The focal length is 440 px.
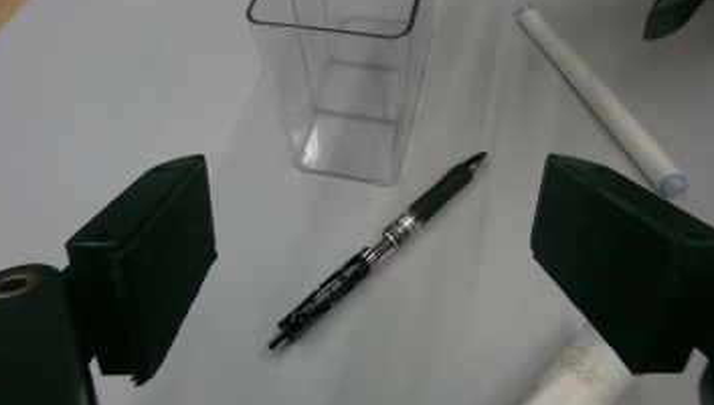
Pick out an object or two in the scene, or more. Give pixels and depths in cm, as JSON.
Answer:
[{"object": "pen", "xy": [373, 252], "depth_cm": 21.4}]

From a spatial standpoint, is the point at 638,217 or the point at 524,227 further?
the point at 524,227

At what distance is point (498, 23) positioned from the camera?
0.292 m

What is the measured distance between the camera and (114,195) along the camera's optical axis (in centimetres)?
24.9

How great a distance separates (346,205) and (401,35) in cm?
10.7

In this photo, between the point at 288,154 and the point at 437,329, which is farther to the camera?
the point at 288,154

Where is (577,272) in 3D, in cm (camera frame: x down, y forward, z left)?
(1.5, 9.4, -4.7)

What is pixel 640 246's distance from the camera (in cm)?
7.7

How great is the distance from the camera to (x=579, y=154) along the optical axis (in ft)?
0.794

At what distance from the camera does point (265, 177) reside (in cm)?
24.8

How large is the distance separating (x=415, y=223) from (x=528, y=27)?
156 mm

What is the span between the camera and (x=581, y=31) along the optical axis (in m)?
0.284

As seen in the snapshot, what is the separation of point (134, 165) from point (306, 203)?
110 millimetres

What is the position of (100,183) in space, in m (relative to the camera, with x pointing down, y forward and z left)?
(-0.011, 0.253, 0.152)

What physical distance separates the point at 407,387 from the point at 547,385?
0.057 m

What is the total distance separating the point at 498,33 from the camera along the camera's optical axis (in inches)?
11.34

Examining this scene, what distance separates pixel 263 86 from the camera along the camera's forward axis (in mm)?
279

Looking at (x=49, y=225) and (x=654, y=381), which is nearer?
(x=654, y=381)
